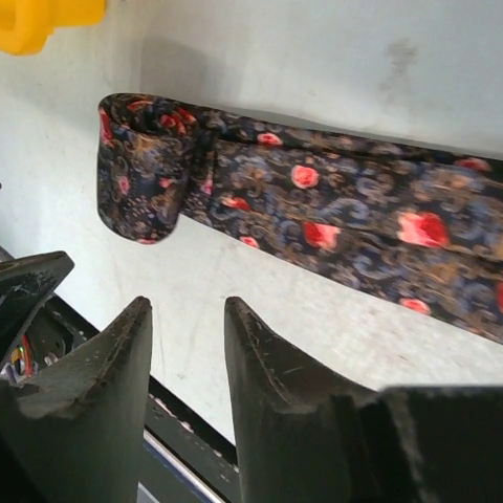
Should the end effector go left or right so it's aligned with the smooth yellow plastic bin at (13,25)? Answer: left
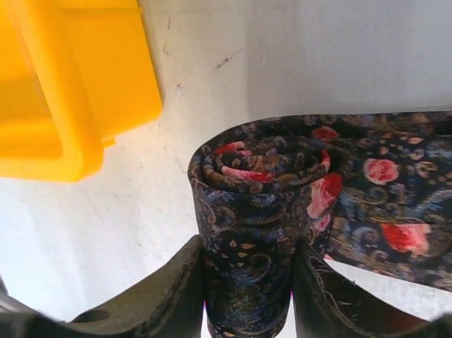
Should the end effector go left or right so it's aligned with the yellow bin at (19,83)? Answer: left
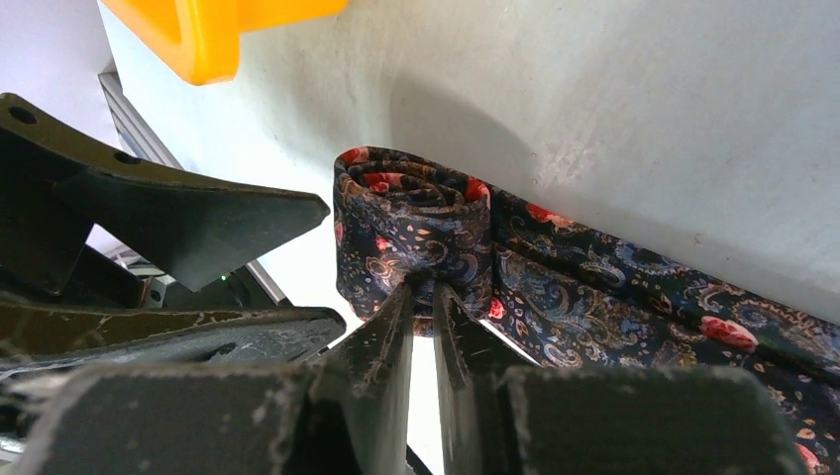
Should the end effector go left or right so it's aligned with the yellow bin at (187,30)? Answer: left
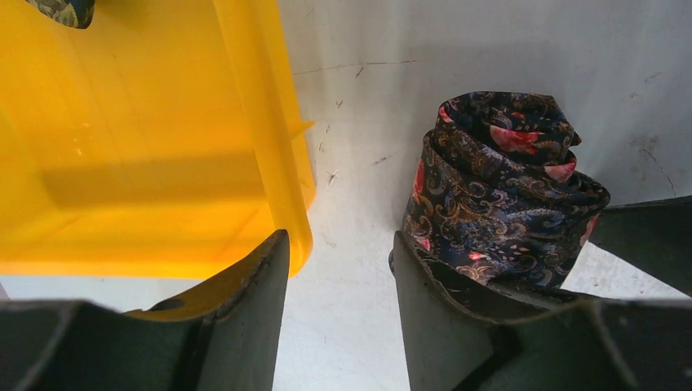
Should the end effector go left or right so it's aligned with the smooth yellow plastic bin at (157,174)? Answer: left
